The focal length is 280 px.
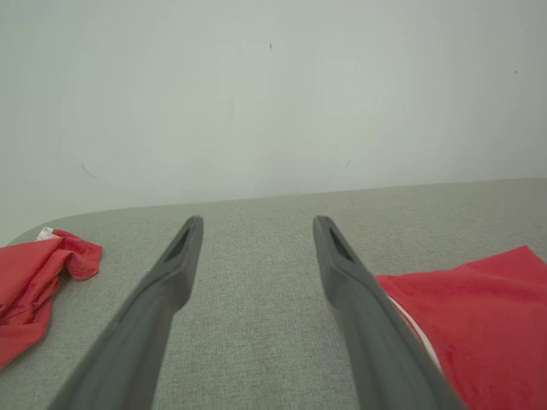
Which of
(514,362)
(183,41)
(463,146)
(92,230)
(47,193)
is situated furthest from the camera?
(463,146)

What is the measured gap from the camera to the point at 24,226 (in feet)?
1.821

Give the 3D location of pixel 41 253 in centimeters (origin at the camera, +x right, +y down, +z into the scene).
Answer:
(-22.2, 4.7, 24.7)

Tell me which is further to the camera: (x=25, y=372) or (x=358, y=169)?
(x=358, y=169)

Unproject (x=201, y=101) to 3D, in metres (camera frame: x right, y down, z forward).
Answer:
(-0.139, -0.199, 0.522)

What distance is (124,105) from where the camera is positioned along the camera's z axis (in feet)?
1.633

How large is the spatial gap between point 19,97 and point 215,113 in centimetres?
36.0

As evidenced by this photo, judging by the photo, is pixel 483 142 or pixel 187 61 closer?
pixel 187 61

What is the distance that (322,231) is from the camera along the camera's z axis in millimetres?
99

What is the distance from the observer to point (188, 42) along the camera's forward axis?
1.563 ft

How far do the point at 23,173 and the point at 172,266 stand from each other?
648 millimetres

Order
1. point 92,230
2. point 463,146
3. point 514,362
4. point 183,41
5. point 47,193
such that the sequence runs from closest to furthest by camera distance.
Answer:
point 514,362
point 92,230
point 183,41
point 47,193
point 463,146

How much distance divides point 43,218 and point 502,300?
0.753 metres

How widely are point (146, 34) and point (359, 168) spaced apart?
1.647 ft

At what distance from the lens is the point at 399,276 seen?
0.266 metres

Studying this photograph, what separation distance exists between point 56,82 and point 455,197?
2.335ft

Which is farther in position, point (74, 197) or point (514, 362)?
point (74, 197)

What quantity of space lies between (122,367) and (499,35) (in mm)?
810

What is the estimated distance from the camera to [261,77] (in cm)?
52.3

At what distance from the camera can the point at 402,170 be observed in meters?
0.663

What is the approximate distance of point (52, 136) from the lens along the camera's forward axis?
1.627 feet

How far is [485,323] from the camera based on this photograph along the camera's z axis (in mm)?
210

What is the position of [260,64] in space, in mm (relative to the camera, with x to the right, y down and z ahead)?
(-25, -264, 513)
